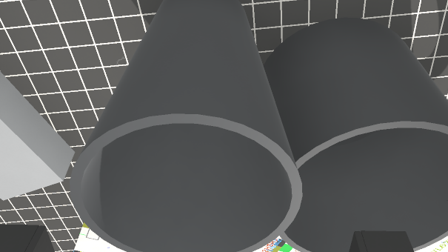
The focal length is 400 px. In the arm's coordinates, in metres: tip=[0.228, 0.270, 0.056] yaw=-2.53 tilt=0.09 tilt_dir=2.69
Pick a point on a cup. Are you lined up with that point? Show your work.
Cup: at (190, 166)
Spot straight below the gripper: (209, 43)
Gap right in the picture ~ -0.007 m
Gap up in the picture ~ -0.018 m
Picture right, in the arm's axes = (cos(yaw), sin(yaw)) = (cos(-2.53), sin(-2.53)) = (-0.819, -0.574)
Picture up, in the arm's axes = (-sin(yaw), cos(yaw)) = (0.574, -0.819)
Move = gap right * picture right + gap up * picture up = -0.007 * (-0.819, -0.574) + (-0.018) * (0.574, -0.819) = (-0.005, 0.019) m
Goal = tip + move = (0.228, 0.270) + (-0.005, 0.019) = (0.223, 0.289) m
Distance to move = sqrt((-0.005)**2 + 0.019**2) = 0.01965 m
Lined up (within 0.02 m)? 0.01965 < 0.02, so yes
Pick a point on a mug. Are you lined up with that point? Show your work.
Mug: at (376, 168)
Spot straight below the gripper: (209, 43)
Gap right in the picture ~ 0.094 m
Gap up in the picture ~ -0.067 m
Picture right, in the arm's axes = (cos(yaw), sin(yaw)) = (cos(-2.53), sin(-2.53)) = (-0.819, -0.574)
Picture up, in the arm's axes = (-sin(yaw), cos(yaw)) = (0.574, -0.819)
Move = gap right * picture right + gap up * picture up = 0.094 * (-0.819, -0.574) + (-0.067) * (0.574, -0.819) = (-0.115, 0.001) m
Goal = tip + move = (0.228, 0.270) + (-0.115, 0.001) = (0.113, 0.271) m
Distance to move = sqrt((-0.115)**2 + 0.001**2) = 0.115 m
Lined up (within 0.02 m)? 0.115 >= 0.02, so no
